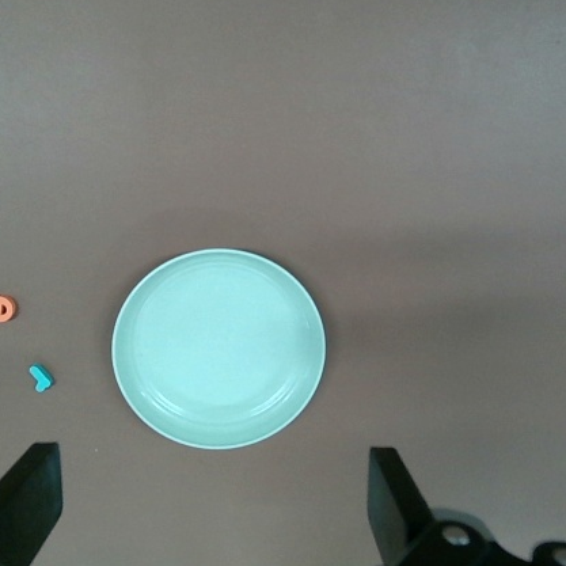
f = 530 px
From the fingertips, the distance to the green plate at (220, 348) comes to 0.35m.
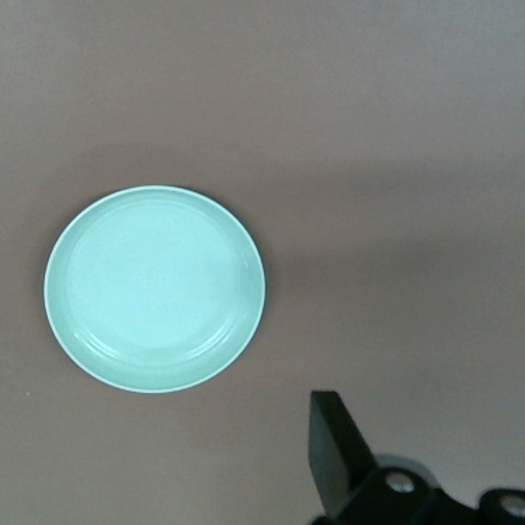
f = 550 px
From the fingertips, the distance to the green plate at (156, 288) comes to 0.35m.
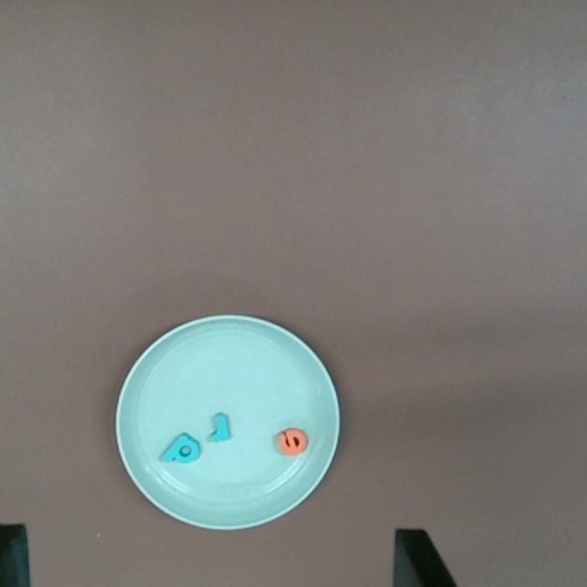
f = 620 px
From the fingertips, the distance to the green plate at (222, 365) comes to 0.40m.
